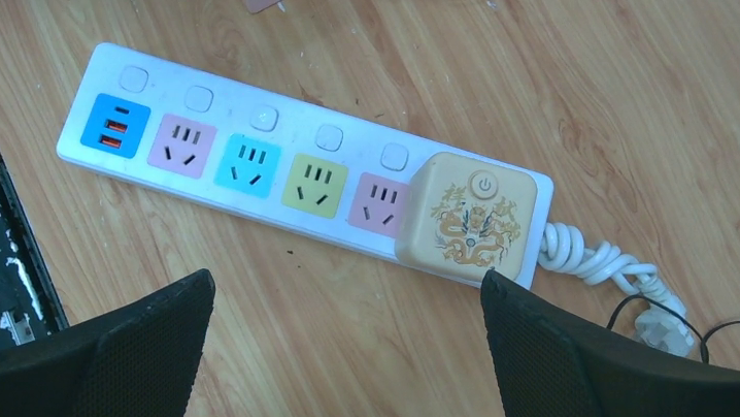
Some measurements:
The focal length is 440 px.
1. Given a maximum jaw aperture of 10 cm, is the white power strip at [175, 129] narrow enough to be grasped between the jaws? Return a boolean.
true
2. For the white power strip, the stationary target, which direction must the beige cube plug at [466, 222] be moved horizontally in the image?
left
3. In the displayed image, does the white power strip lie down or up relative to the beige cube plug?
up
